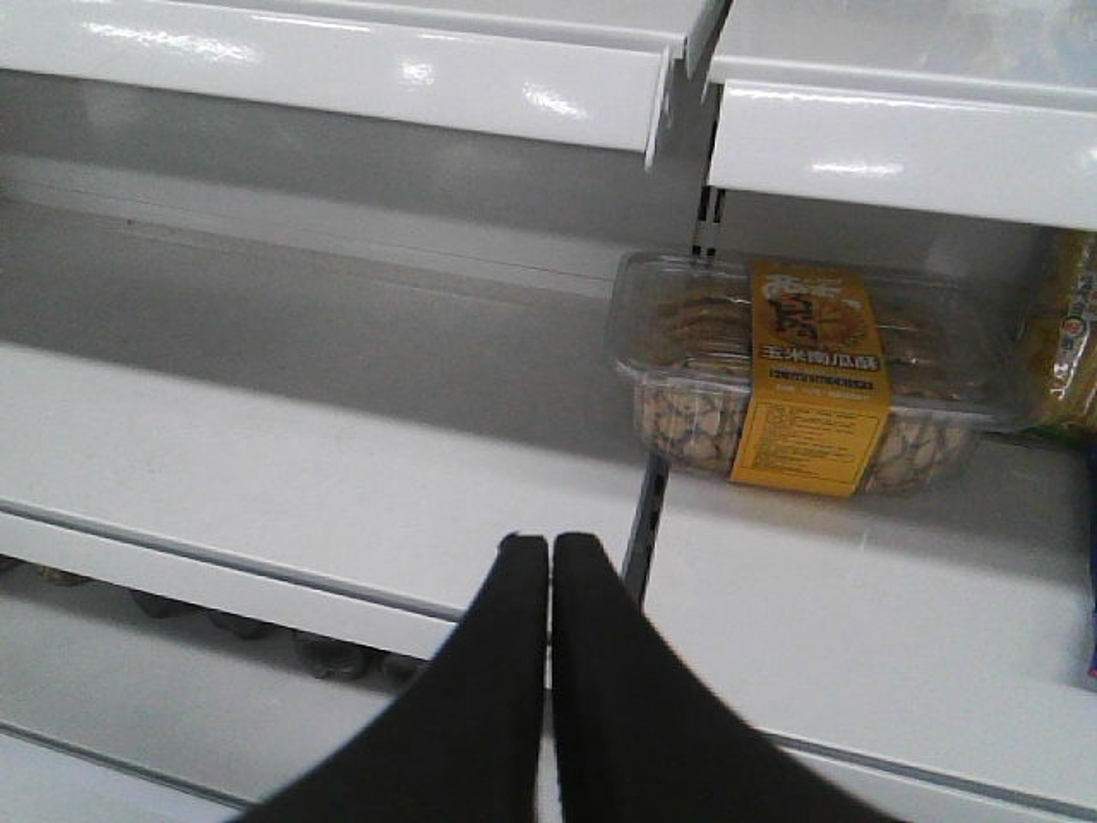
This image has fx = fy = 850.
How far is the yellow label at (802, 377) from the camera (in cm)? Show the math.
Actual span ~ 7.2 cm
Edge pixels: (753, 373), (888, 386)
Span in the image = sqrt((888 - 753)**2 + (386 - 373)**2) = 136 px
Distance = focal length * actual span / span in the image = 850 * 7.2 / 136 = 45.0 cm
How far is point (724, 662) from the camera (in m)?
0.427
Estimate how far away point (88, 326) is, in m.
0.672
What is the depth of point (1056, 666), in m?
0.429
